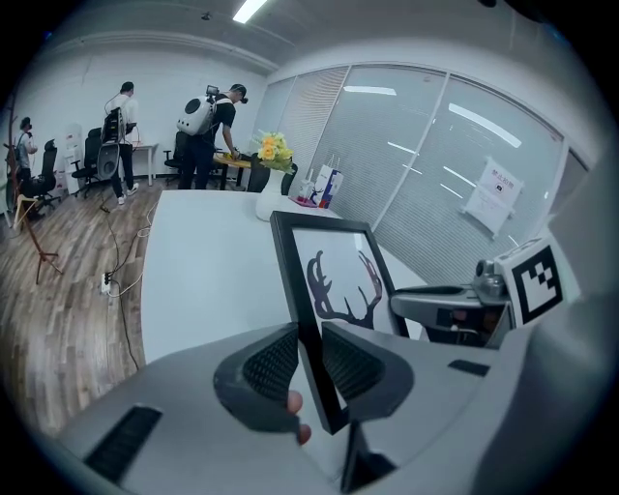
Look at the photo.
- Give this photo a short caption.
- Gripper holding a framed antler picture
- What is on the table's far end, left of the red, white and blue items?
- A vase of flowers
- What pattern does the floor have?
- Wood-plank grain
- Give me the direct distance from the white vase @ column 267, row 193 to point column 233, row 125.
- Just about 355.1 centimeters.
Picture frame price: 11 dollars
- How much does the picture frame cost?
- The picture frame costs 11 dollars.
